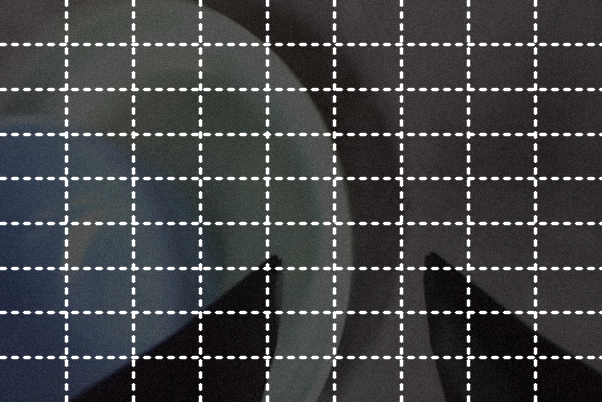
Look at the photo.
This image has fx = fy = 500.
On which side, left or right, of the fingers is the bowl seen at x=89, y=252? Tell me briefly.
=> Left, as far as I can tell.
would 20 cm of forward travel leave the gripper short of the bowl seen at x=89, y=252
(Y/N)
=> N
